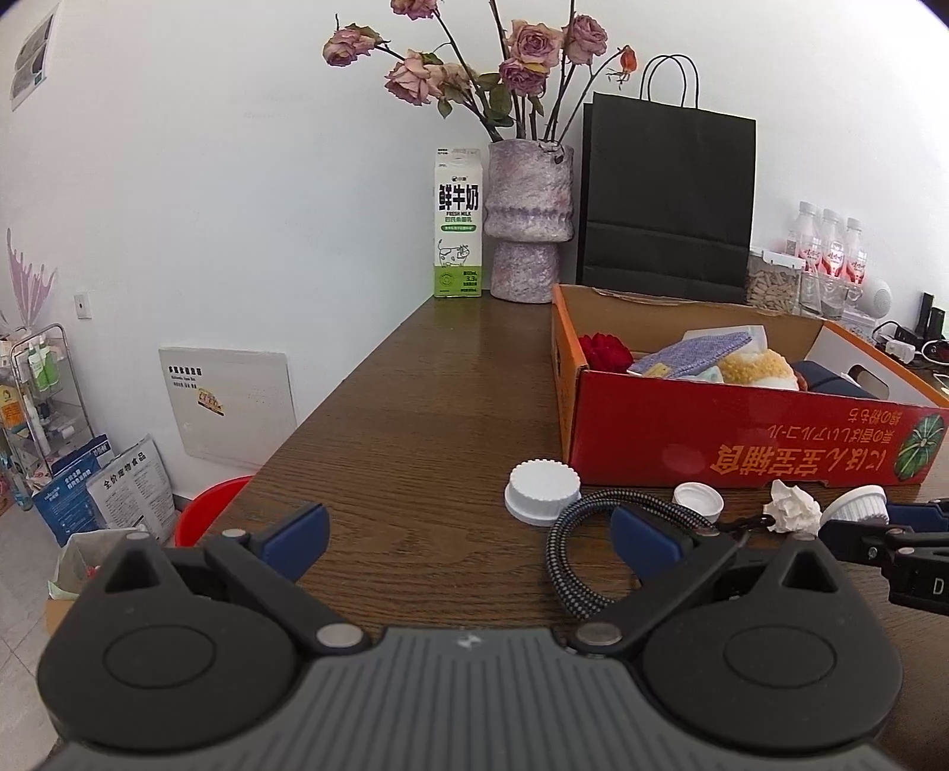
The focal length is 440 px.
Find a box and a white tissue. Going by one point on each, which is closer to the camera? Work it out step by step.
Box: at (459, 175), depth ~ 59.7 cm
White tissue: at (795, 512), depth ~ 19.0 cm
Compare the depths: 19.0 < 59.7
Answer: white tissue
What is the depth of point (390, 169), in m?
0.697
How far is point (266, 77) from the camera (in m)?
0.636
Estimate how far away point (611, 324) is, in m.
0.429
